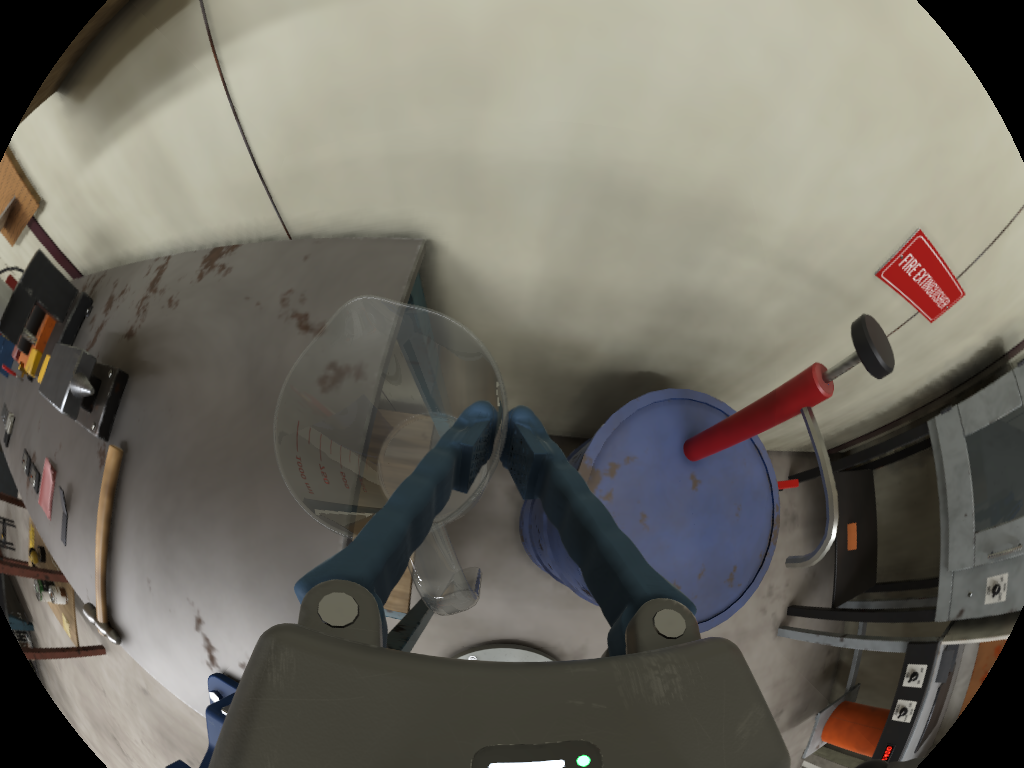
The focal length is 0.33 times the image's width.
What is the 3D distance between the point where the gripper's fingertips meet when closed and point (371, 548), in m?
0.106

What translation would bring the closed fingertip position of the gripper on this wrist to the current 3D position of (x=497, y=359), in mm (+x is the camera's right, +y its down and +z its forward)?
(-25, -78, 568)

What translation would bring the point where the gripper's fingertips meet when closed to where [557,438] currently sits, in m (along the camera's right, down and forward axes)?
(0.176, 0.178, 1.056)

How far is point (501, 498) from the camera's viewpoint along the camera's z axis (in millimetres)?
1125

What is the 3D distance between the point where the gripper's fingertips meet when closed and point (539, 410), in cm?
84.1

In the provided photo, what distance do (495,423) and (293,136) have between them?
0.419 meters

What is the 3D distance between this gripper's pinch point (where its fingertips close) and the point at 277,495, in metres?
0.263

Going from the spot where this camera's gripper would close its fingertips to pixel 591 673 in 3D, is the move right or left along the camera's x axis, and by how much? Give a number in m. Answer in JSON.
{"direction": "right", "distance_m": 0.021}

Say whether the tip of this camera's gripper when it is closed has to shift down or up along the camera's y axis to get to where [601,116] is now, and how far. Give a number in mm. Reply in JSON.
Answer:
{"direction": "up", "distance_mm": 290}

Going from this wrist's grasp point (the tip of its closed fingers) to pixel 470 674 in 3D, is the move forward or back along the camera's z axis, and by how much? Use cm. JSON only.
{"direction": "back", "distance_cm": 13.5}

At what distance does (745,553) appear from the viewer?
421mm

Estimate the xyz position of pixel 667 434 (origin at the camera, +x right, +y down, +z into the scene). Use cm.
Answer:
(25.2, 8.2, 50.0)

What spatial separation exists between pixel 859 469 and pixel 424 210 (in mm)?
2206

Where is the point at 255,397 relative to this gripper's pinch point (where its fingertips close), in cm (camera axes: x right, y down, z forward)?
(-28.7, -0.9, 13.3)

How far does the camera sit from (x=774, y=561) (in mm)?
1047

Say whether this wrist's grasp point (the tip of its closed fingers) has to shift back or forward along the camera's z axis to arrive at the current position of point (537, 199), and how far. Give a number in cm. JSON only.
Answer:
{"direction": "forward", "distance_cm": 18.7}

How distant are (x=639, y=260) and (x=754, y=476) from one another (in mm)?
428

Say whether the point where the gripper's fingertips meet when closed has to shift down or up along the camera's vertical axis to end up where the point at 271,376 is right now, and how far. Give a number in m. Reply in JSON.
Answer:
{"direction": "up", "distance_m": 0.033}

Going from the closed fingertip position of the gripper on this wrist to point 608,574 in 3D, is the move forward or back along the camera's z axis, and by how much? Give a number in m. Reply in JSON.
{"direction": "back", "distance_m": 0.088}

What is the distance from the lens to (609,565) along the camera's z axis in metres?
0.087
